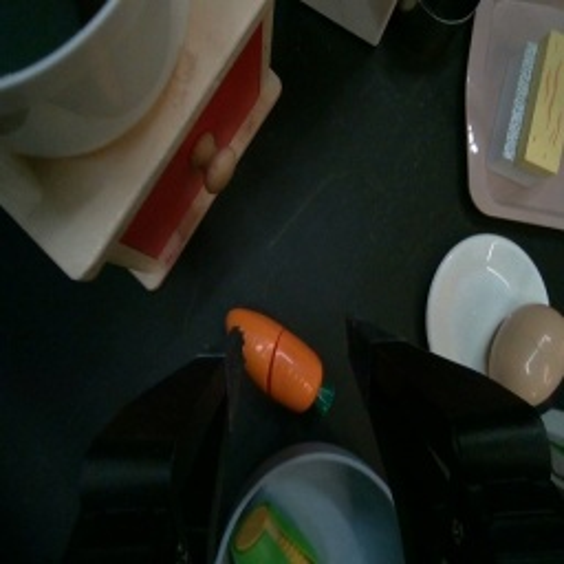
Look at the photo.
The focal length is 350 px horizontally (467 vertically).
Find the depth of point 490,468. In centimetres, please. 7.2
In three-dimensional space, how far apart are point 496,472 and point 490,483, in centimetres? 0.2
Need depth of point 490,483 from the camera. In centimetres, please. 7.2
Tell me the distance from the viewpoint to point 521,446. In centimetres, please. 7.2
What is the depth value of point 106,487, in centimetres? 6.9
how far between point 505,483 and point 490,468
In centimetres, please. 0.4
